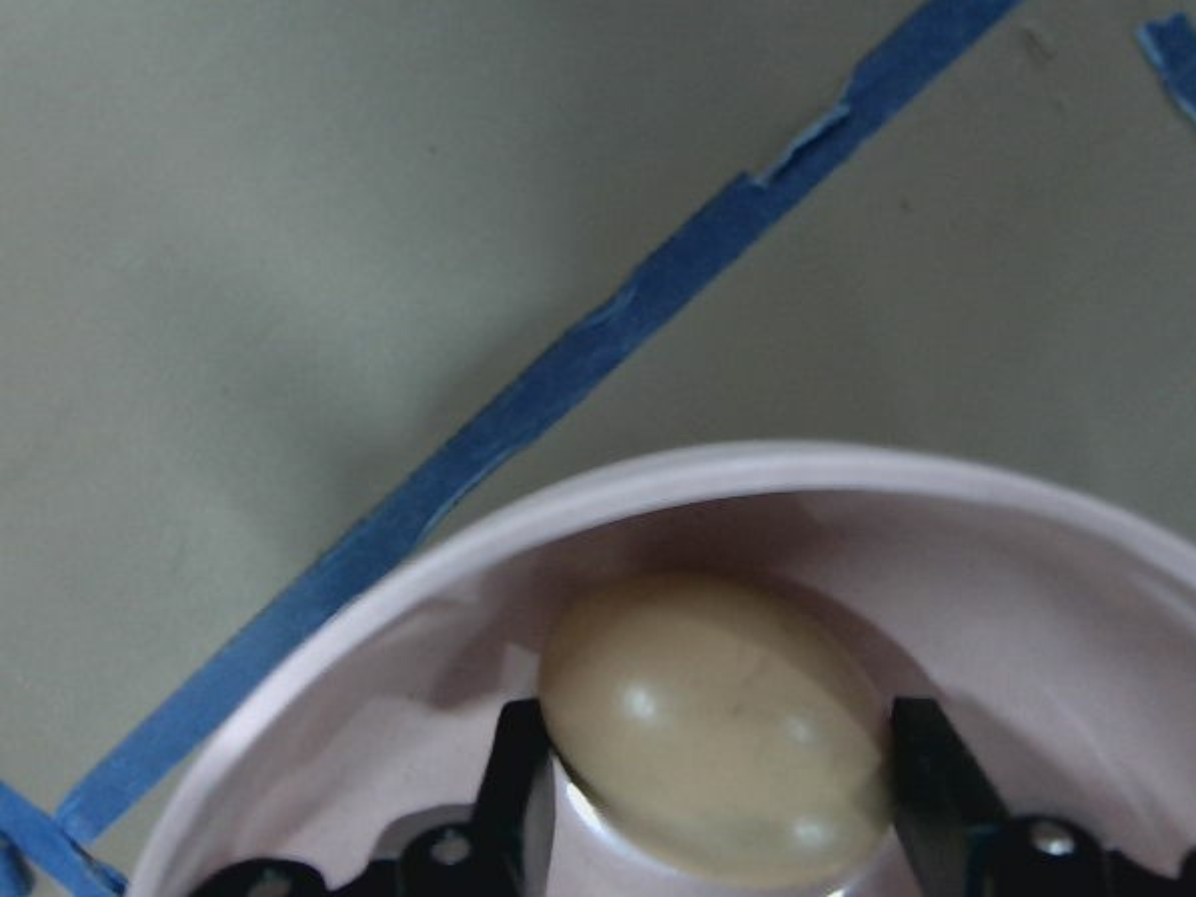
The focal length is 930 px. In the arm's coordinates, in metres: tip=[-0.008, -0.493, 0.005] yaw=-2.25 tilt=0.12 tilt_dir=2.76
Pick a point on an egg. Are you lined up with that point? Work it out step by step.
Egg: pixel (718, 727)
Spot straight below the gripper: (718, 752)
Offset right in the image ≈ -0.004 m
Offset up in the image ≈ 0.020 m
Image right, in the arm's axes = (cos(yaw), sin(yaw)) = (cos(-2.25), sin(-2.25)) = (-0.628, -0.778)
Image up, in the arm's axes = (-sin(yaw), cos(yaw)) = (0.778, -0.628)
Move = offset right × image right + offset up × image up = -0.004 × (-0.628, -0.778) + 0.020 × (0.778, -0.628) = (0.018, -0.009) m
Goal = tip + move = (-0.008, -0.493) + (0.018, -0.009) = (0.010, -0.502) m
Length of the move = √(0.018² + (-0.009)²) = 0.02012 m
Lined up (within 0.02 m)? 0.02012 ≥ 0.02, so no
